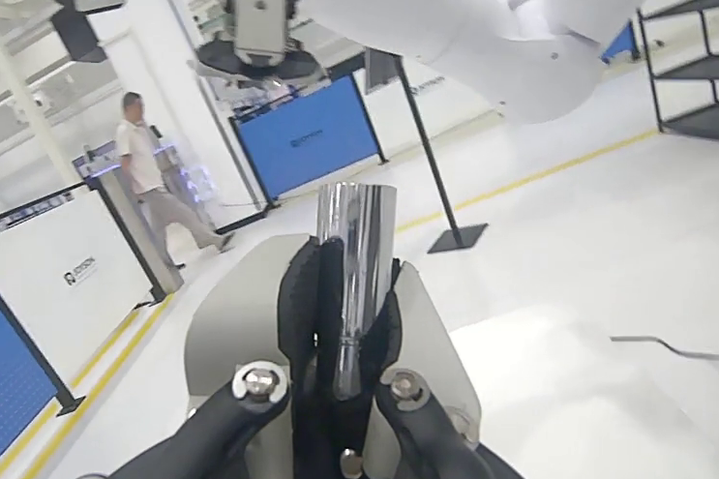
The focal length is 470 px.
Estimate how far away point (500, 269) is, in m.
2.139
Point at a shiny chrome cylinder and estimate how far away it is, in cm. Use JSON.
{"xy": [354, 214], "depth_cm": 10.6}
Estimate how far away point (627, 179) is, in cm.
235.4
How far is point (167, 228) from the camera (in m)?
5.399
